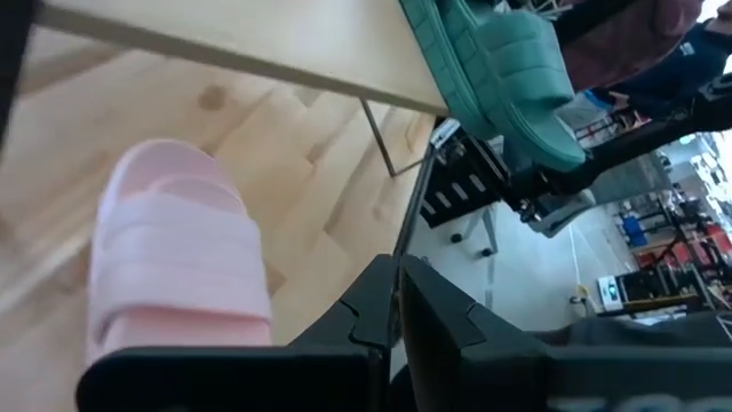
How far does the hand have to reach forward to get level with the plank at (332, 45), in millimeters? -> Approximately 165 mm
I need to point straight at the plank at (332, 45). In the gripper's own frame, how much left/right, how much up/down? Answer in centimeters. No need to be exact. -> 3 cm to the left and 7 cm up
